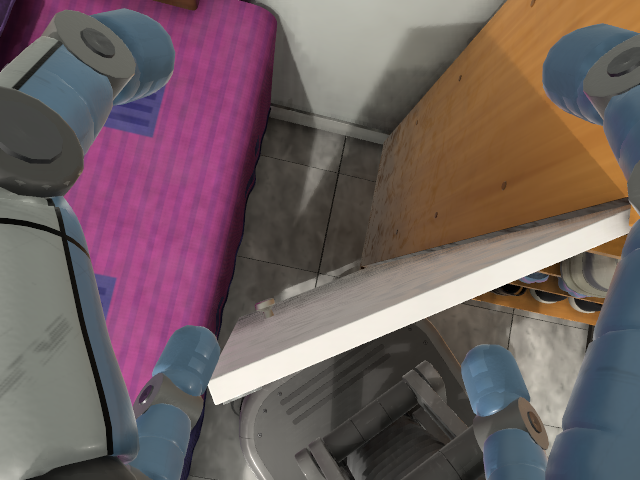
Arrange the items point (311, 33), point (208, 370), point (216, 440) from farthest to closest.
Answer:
point (216, 440) > point (311, 33) > point (208, 370)

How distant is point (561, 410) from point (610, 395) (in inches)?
57.87

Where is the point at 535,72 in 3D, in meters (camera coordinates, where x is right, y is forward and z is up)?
(0.225, 0.541, 0.175)

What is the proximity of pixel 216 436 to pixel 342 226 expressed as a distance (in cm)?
58.1

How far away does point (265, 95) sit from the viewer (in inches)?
37.63

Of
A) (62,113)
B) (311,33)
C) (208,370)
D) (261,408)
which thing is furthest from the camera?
(261,408)

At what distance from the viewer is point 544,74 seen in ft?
0.318

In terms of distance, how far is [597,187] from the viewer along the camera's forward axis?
1.297 feet

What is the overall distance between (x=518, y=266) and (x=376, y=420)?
0.540 meters

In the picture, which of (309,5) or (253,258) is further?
(253,258)

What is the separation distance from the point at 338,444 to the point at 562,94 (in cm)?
77.9

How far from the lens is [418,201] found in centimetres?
86.6

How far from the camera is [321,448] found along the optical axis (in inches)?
31.09

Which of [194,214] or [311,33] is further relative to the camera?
[311,33]

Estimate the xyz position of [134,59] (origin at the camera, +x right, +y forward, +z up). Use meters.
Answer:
(-0.032, 0.089, 0.031)

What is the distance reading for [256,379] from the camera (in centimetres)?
30.5

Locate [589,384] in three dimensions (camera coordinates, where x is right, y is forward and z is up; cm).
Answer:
(2.6, 5.0, -1.4)

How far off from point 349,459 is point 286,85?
0.757m

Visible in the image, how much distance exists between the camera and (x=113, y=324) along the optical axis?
72.9cm

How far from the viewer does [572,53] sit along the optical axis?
3.50 inches

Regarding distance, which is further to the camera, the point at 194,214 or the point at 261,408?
the point at 261,408

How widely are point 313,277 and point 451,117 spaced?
603 mm

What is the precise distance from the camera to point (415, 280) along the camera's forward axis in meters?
0.426
